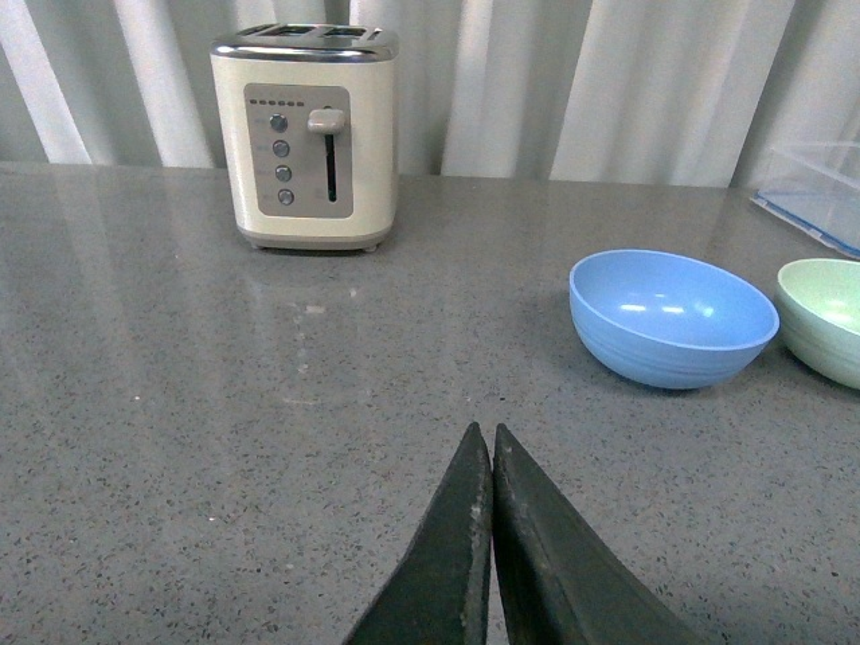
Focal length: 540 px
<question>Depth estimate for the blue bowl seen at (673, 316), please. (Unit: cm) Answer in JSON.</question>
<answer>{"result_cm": 40.1}</answer>
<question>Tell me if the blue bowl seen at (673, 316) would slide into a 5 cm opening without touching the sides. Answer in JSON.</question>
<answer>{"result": false}</answer>
